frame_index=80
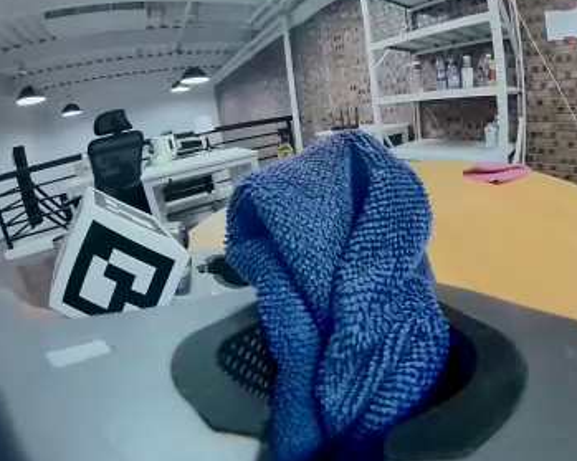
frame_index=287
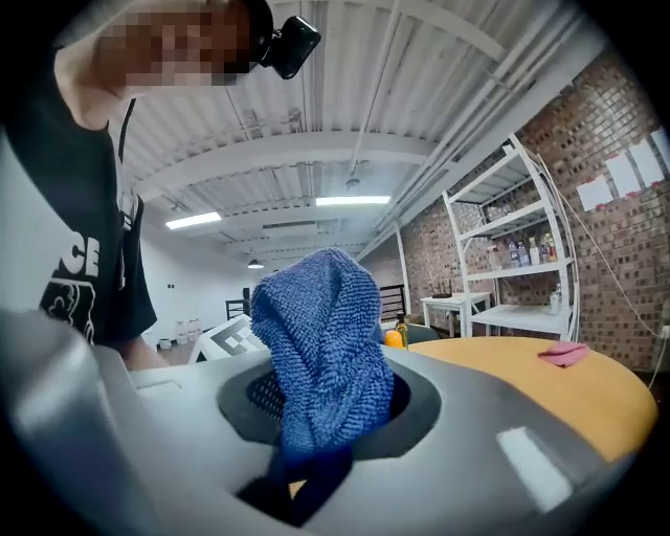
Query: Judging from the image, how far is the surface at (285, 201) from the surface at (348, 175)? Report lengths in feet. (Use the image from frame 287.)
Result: Close to 5 feet.
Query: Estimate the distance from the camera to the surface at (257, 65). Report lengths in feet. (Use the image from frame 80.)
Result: Approximately 14 feet.
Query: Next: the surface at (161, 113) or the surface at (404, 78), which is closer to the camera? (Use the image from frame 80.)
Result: The surface at (404, 78) is the nearer one.
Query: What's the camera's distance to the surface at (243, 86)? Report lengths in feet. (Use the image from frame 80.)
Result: The surface at (243, 86) sits about 16 feet away.
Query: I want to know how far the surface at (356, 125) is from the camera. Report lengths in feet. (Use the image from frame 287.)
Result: The surface at (356, 125) sits about 5 feet away.
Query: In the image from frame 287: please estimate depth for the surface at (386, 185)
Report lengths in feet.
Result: Somewhere near 10 feet.
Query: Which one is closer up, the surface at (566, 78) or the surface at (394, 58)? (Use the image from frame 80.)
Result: The surface at (566, 78), it seems.
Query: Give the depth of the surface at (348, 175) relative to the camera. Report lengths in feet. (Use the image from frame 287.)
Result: Close to 8 feet.
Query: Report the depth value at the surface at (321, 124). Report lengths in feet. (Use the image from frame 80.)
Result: It's 11 feet away.
